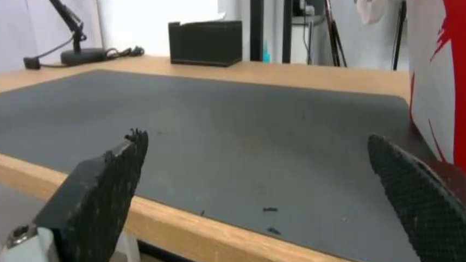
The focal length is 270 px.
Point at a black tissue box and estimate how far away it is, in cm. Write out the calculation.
Position in the image: (199, 43)
Edge pixels: (170, 45), (241, 43)
Apparent size = sqrt((241 - 170)^2 + (45 - 43)^2) = 71 px
True size ≈ 22.4 cm
Distance = focal length * true size / apparent size = 270 * 22.4 / 71 = 85.2 cm
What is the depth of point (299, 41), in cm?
191.0
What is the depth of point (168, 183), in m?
0.292
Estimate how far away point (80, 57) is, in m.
0.877
